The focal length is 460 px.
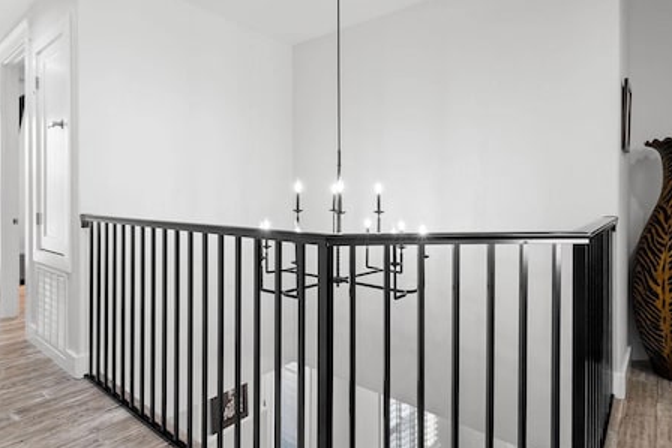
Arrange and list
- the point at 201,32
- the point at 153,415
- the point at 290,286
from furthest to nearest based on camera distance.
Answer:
the point at 290,286
the point at 201,32
the point at 153,415

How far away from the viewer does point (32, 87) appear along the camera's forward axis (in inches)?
121

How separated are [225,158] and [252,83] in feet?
2.39

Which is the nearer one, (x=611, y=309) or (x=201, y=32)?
(x=611, y=309)

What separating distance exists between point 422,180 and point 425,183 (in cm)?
3

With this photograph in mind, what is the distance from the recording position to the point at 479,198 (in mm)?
3020

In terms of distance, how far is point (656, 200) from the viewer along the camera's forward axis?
123 inches

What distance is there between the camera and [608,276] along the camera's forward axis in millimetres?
2213

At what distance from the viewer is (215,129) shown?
3405mm

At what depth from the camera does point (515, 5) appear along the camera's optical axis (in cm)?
279

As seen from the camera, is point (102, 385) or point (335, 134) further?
point (335, 134)

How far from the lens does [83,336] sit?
2.70 meters

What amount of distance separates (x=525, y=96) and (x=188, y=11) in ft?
7.77

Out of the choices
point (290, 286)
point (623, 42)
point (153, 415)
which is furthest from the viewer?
point (290, 286)

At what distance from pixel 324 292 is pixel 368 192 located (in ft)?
7.56

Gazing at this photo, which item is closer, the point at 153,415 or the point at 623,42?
the point at 153,415

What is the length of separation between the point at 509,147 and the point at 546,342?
1171 mm

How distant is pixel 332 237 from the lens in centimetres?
138

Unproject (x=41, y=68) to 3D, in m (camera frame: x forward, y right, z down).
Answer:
(2.98, -2.05, -1.09)

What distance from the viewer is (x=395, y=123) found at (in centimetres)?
342

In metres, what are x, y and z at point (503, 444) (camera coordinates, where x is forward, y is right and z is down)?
(3.41, 1.18, 1.55)

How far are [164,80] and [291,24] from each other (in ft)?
3.93

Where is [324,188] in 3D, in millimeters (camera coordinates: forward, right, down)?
(3944, -105, -323)
